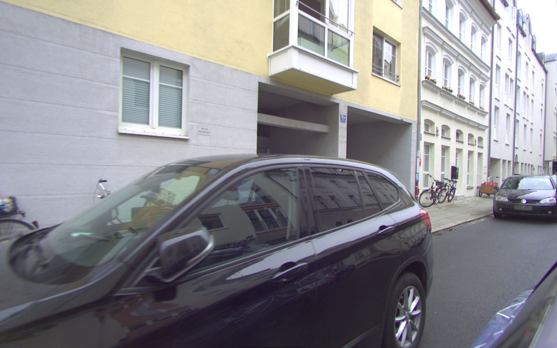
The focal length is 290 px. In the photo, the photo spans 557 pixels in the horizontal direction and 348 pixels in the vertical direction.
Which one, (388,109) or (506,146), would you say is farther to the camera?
(506,146)

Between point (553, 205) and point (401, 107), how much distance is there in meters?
5.36

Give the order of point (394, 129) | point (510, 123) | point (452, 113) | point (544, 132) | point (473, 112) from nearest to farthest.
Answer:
point (394, 129) < point (452, 113) < point (473, 112) < point (510, 123) < point (544, 132)

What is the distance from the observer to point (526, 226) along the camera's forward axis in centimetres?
799

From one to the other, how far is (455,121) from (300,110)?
9293 millimetres

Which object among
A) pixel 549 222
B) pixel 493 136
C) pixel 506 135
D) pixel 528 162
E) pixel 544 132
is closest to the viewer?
pixel 549 222

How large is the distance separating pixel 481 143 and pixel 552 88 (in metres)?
25.5

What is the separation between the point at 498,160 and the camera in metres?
20.6

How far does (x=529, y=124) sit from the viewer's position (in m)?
26.4

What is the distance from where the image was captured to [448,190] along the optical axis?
12.4 meters

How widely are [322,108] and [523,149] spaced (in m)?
25.4

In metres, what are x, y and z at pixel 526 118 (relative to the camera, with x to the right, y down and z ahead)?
(22.08, -4.38, 25.26)

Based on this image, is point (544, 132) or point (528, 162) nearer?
point (528, 162)

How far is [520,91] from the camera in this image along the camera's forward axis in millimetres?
24257

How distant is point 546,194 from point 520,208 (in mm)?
811

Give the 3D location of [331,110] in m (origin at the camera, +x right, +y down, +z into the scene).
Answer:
(1.62, -1.65, 8.29)

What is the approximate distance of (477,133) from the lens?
16.4 metres

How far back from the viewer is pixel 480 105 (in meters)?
16.6

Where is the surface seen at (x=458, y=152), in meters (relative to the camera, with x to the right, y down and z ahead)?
(9.74, -0.93, 15.29)

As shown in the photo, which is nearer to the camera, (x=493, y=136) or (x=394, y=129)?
(x=394, y=129)

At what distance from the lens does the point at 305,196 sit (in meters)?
3.66

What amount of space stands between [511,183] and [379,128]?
5.48m

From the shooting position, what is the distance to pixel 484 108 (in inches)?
674
